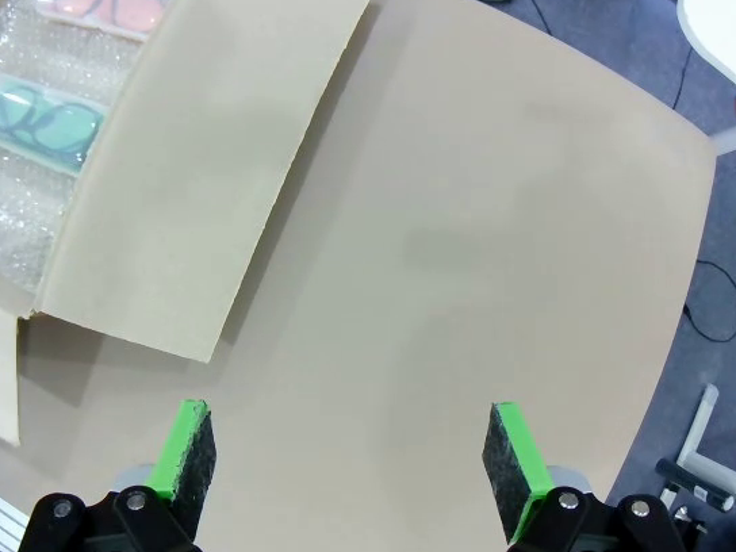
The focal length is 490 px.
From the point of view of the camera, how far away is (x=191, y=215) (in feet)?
0.989

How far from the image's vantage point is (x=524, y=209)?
0.380m

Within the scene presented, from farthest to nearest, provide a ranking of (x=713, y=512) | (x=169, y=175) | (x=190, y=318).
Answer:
(x=713, y=512), (x=190, y=318), (x=169, y=175)

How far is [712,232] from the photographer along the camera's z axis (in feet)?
4.495

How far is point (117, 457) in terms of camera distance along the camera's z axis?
358 mm

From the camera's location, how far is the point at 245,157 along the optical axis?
0.314 metres

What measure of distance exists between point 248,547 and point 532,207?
0.369 meters

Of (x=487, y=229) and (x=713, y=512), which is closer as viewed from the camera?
(x=487, y=229)

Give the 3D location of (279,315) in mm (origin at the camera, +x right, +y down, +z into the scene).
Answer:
(-67, 30, 367)

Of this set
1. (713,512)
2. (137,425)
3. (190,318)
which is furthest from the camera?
(713,512)

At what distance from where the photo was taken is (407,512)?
14.57 inches

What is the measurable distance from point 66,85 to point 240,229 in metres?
0.229

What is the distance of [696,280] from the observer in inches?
53.59

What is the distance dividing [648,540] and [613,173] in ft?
1.223

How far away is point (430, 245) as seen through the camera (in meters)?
0.374

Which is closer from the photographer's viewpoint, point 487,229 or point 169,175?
point 169,175

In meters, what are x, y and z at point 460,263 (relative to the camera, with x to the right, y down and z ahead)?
(0.072, -0.010, 0.375)

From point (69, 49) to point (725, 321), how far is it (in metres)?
1.845

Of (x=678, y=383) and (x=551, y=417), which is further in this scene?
(x=678, y=383)

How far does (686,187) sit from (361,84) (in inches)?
12.36

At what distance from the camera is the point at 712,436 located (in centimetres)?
134.9

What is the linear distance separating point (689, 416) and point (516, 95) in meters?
1.488

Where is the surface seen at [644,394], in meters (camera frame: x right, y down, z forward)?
(0.248, 0.105, 0.382)
